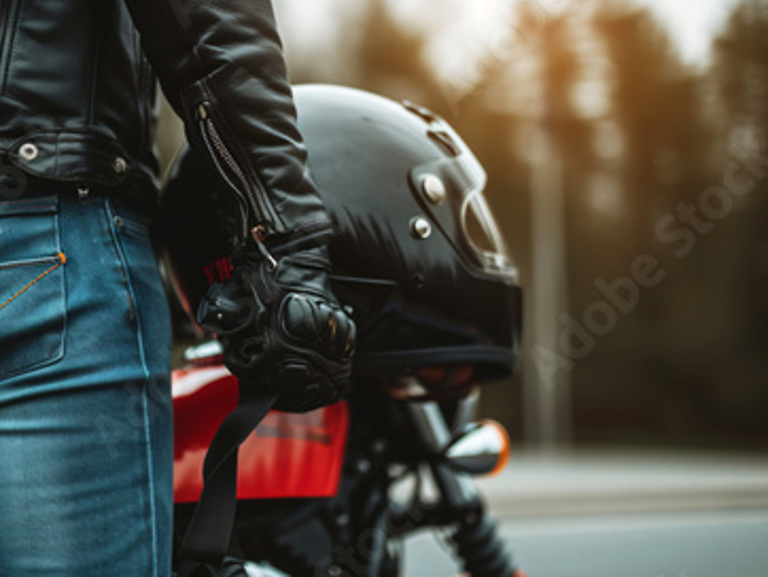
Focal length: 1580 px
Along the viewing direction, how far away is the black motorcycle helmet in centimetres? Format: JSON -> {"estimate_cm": 149}
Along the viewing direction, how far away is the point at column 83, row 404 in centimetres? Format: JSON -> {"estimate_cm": 121}
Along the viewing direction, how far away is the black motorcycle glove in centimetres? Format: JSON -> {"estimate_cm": 127}
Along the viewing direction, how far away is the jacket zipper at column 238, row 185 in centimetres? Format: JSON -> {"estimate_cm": 130}
